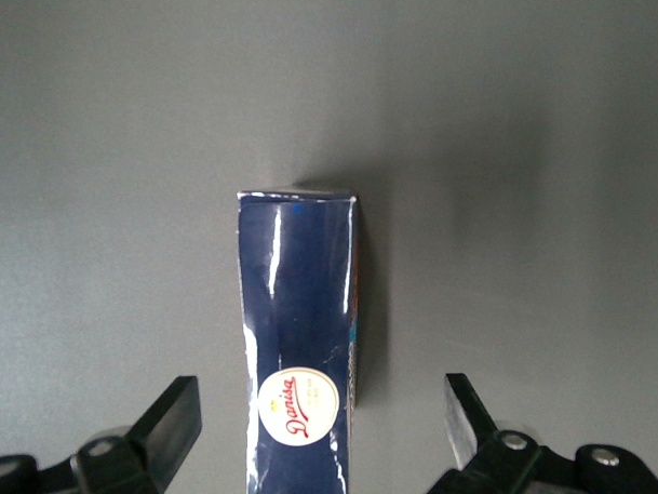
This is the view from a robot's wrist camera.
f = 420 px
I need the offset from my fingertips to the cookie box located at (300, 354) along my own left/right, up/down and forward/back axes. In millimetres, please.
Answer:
Left by 5 mm, then up by 16 mm, then back by 15 mm
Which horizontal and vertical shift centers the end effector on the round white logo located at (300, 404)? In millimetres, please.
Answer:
Left by 5 mm, then down by 4 mm
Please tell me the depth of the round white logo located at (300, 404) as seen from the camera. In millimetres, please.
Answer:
About 149 mm
